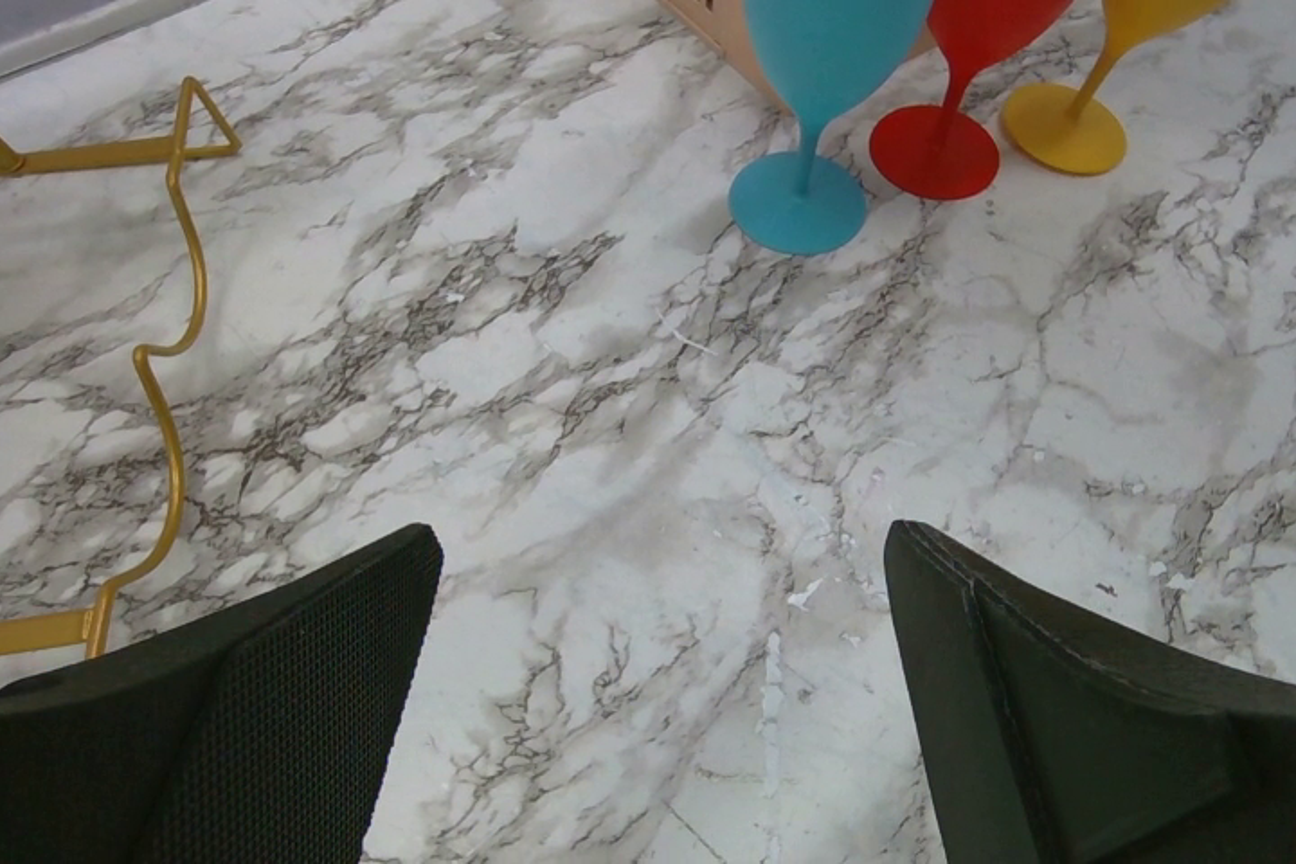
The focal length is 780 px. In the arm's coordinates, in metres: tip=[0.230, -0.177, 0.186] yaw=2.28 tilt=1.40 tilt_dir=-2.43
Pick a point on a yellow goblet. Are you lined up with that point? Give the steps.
Yellow goblet: pixel (1064, 130)
Going straight down, the gripper lands at: (668, 719)
Gap right in the picture ≈ 0.228 m
Gap up in the picture ≈ 0.327 m
Picture right, in the arm's axes = (cos(yaw), sin(yaw)) = (cos(2.28), sin(2.28)) = (-0.651, 0.759)
Picture up, in the arm's axes = (-sin(yaw), cos(yaw)) = (-0.759, -0.651)
Move = gap right * picture right + gap up * picture up = 0.228 * (-0.651, 0.759) + 0.327 * (-0.759, -0.651) = (-0.397, -0.040) m
New position = tip + move = (0.230, -0.177) + (-0.397, -0.040) = (-0.167, -0.217) m
Distance to move = sqrt((-0.397)^2 + (-0.040)^2) = 0.399 m
Lined up (within 0.02 m)? 0.399 >= 0.02, so no
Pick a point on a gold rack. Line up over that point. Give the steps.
Gold rack: pixel (78, 625)
Going straight down, the gripper lands at: (668, 719)
Gap right in the picture ≈ -0.202 m
Gap up in the picture ≈ 0.020 m
Picture right, in the arm's axes = (cos(yaw), sin(yaw)) = (cos(2.28), sin(2.28)) = (-0.651, 0.759)
Picture up, in the arm's axes = (-sin(yaw), cos(yaw)) = (-0.759, -0.651)
Move = gap right * picture right + gap up * picture up = -0.202 * (-0.651, 0.759) + 0.020 * (-0.759, -0.651) = (0.116, -0.166) m
New position = tip + move = (0.230, -0.177) + (0.116, -0.166) = (0.346, -0.343) m
Distance to move = sqrt(0.116^2 + (-0.166)^2) = 0.203 m
Lined up before the move (within 0.02 m)? 0.203 >= 0.02, so no
